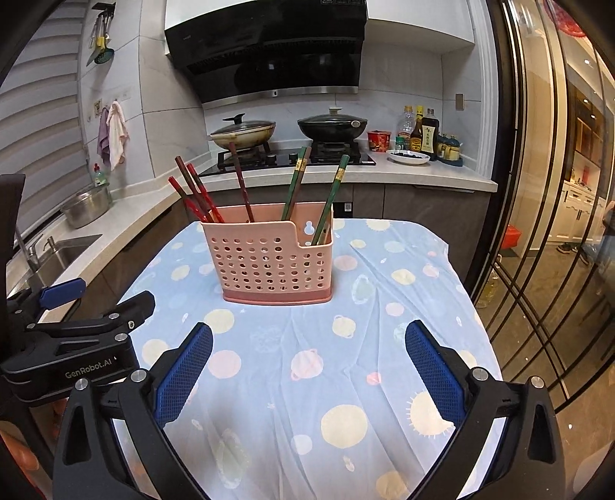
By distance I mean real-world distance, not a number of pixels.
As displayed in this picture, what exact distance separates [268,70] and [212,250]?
1120 mm

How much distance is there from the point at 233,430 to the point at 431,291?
36.9cm

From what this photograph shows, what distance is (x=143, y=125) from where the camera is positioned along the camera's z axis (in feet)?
2.246

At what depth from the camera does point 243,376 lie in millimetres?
269

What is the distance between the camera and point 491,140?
70.3 centimetres

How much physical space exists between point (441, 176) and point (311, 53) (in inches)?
33.30

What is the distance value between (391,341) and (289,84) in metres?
1.268

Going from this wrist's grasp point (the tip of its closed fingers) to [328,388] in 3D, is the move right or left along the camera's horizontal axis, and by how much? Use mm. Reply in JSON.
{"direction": "right", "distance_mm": 22}

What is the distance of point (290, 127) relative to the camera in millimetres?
1215

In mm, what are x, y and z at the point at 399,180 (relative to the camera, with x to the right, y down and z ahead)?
(327, -283, 788)

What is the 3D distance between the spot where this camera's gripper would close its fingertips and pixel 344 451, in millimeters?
179

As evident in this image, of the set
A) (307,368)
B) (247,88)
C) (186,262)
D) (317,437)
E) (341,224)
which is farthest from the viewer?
(247,88)

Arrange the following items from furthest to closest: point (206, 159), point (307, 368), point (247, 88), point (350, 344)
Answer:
point (206, 159) > point (247, 88) > point (350, 344) > point (307, 368)

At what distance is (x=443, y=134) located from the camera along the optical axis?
40.25 inches

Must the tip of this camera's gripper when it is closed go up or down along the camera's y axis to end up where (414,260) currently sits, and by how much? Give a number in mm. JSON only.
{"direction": "up", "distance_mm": 31}

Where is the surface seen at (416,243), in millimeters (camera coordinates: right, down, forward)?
(244, -34, 504)

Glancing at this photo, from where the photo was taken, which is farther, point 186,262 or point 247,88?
point 247,88

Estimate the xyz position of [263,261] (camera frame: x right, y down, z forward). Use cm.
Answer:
(-6.4, 0.4, 33.0)

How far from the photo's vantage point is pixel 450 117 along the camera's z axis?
3.269 feet

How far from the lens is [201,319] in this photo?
0.348 m

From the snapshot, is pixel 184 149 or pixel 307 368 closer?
pixel 307 368

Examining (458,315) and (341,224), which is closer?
(458,315)

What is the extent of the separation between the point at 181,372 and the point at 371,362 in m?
0.256

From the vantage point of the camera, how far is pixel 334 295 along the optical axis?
38.5cm

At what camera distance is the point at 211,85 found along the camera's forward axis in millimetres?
964

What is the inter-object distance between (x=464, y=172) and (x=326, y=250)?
92.8 cm

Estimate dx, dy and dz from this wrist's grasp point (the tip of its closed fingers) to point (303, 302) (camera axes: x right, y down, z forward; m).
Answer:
(-0.009, 0.032, 0.243)
